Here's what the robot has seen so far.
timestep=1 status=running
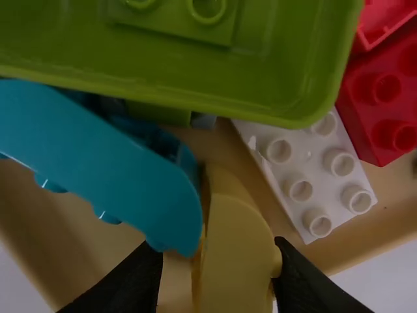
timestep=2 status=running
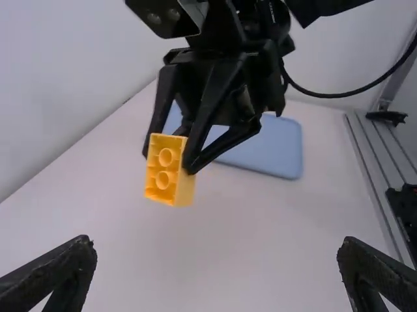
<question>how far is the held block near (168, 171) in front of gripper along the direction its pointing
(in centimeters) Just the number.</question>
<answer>8.4</answer>
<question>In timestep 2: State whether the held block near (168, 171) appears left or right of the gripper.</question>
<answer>left</answer>
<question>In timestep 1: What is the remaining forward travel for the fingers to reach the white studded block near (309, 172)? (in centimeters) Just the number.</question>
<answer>0.7</answer>
